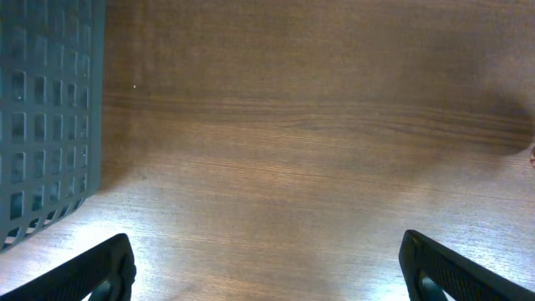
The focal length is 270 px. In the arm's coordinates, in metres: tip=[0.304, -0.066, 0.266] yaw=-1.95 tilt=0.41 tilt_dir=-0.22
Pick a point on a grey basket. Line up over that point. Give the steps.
Grey basket: pixel (51, 28)
Where the gripper would land: (281, 166)
Offset right in the image ≈ -0.229 m
Offset up in the image ≈ 0.146 m
Image right, in the arm's axes = (cos(yaw), sin(yaw)) = (cos(-1.95), sin(-1.95)) = (-0.370, -0.929)
Image up, in the arm's axes = (-sin(yaw), cos(yaw)) = (0.929, -0.370)
Move = offset right × image right + offset up × image up = -0.229 × (-0.370, -0.929) + 0.146 × (0.929, -0.370) = (0.220, 0.159) m
Goal = tip + move = (0.304, -0.066) + (0.220, 0.159) = (0.524, 0.093) m
Distance to move = √(0.220² + 0.159²) = 0.271 m
Already lined up (within 0.02 m)? 0.271 ≥ 0.02, so no
